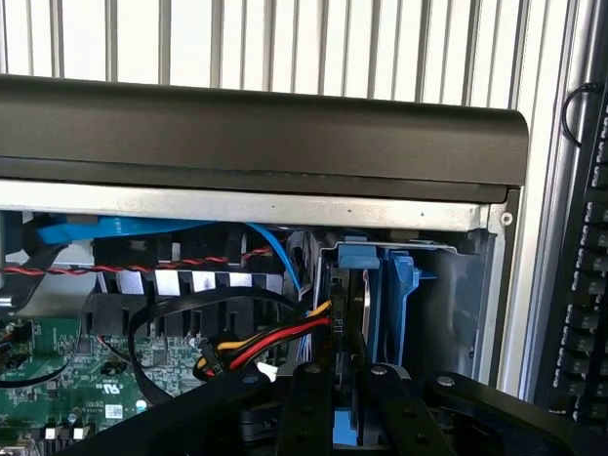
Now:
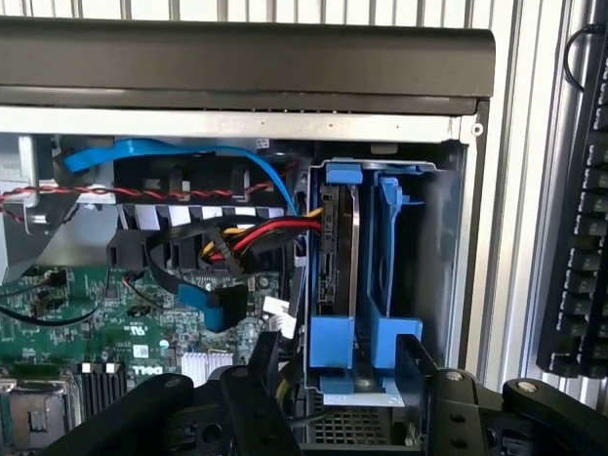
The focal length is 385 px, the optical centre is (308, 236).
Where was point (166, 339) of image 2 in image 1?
[143, 398]
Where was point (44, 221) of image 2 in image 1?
[9, 304]
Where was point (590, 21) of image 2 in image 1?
[587, 80]
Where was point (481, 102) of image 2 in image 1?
[511, 190]
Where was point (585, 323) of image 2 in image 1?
[582, 382]
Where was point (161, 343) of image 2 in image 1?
[138, 403]
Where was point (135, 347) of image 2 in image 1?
[107, 406]
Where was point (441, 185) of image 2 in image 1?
[454, 259]
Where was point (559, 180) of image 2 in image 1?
[556, 233]
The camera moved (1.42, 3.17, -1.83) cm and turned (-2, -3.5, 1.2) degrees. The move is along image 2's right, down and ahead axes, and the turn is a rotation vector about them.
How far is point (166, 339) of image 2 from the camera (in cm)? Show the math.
In image 1: (143, 398)
Lens distortion: small
With the camera's turn undone = (143, 398) rotated by (2, 3.5, -1.2) degrees = (175, 382)
Parallax in y = 382 − 339 = 43 px
Pixels from centre = 382 − 236 = 146 px
Depth = (focal length × move down − pixels from centre × move ahead) ÷ parallax = (385 × 3.17 − 146 × (-1.83)) ÷ 43 = (1220.45 − (-267.18)) ÷ 43 = 1487.63 ÷ 43 = 34.6 cm
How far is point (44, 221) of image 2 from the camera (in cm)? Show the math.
In image 1: (9, 304)
Lens distortion: small
With the camera's turn undone = (9, 304) rotated by (2, 3.5, -1.2) degrees = (48, 293)
Parallax in y = 293 − 221 = 72 px
Pixels from centre = 293 − 236 = 57 px
Depth = (focal length × move down − pixels from centre × move ahead) ÷ parallax = (385 × 3.17 − 57 × (-1.83)) ÷ 72 = (1220.45 − (-104.31)) ÷ 72 = 1324.76 ÷ 72 = 18.4 cm
